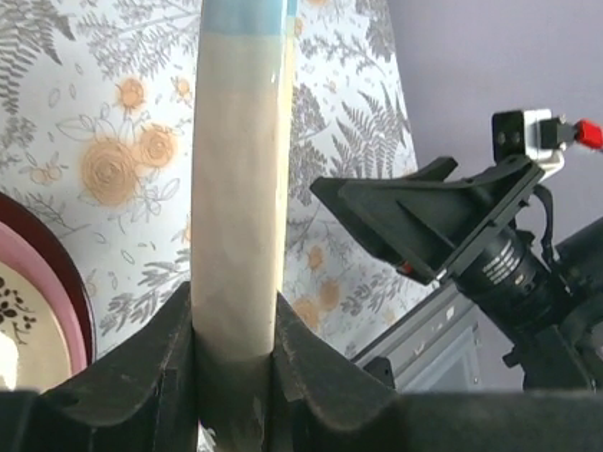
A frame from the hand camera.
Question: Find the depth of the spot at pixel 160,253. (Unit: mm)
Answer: About 382mm

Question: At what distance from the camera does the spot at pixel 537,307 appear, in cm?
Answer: About 41.8cm

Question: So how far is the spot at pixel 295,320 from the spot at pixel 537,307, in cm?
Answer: About 35.0cm

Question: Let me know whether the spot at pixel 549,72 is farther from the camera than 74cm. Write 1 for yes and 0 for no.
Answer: 0

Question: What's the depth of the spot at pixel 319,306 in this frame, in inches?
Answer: About 20.1in

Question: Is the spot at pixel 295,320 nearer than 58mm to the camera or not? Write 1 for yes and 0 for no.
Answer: 0

